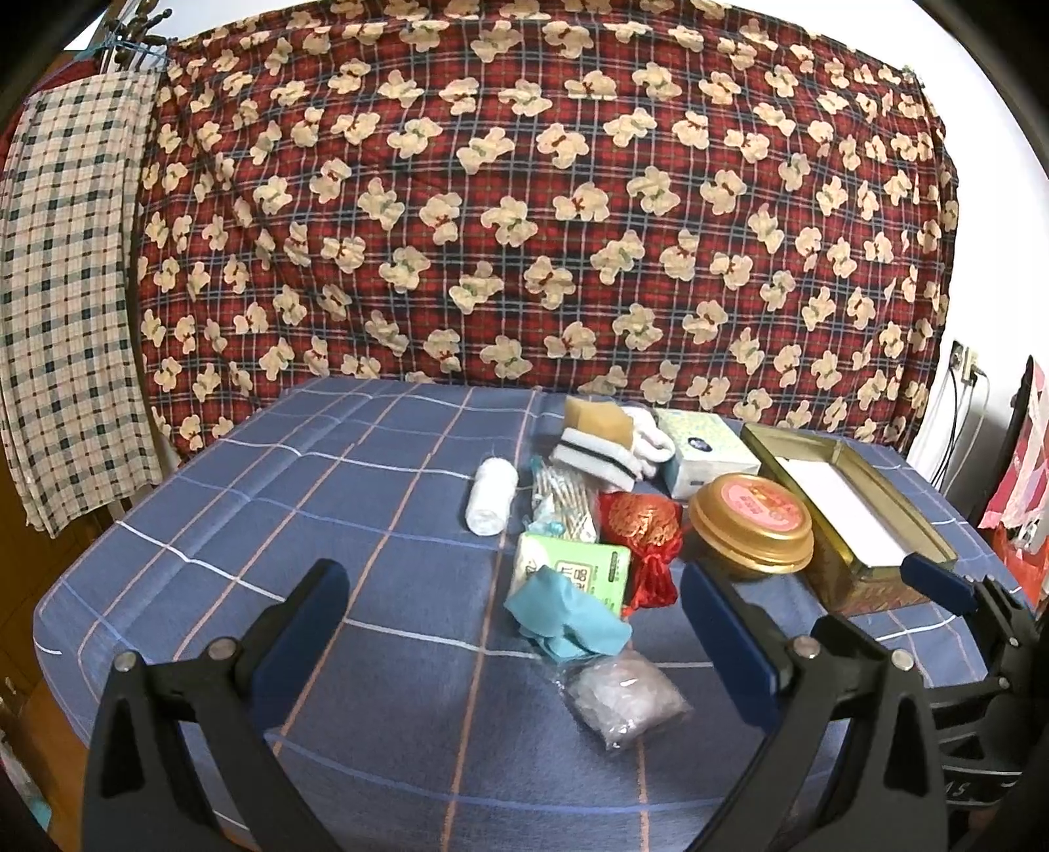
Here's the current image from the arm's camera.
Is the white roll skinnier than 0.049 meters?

Yes

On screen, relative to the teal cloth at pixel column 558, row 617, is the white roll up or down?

Up

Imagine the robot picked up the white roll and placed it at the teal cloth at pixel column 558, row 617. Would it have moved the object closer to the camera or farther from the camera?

Closer

